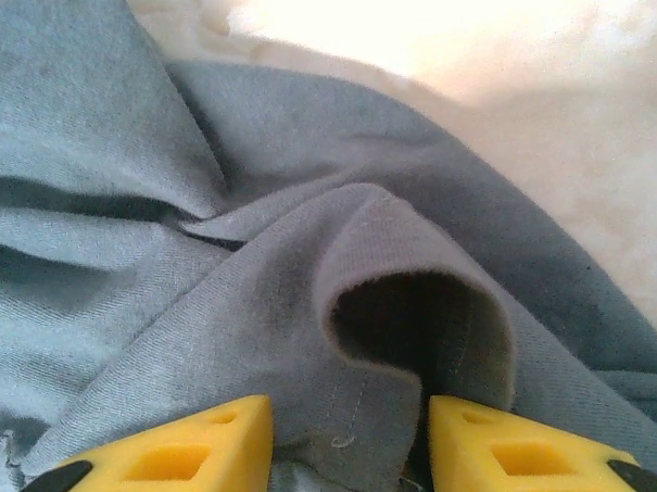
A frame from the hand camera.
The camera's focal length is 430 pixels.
**Question:** How should the jaws travel relative to themselves to get to the cloth located at [223, 231]? Answer in a sentence.
**Answer:** That's 0.033m to the left, 0.029m up and 0.034m forward.

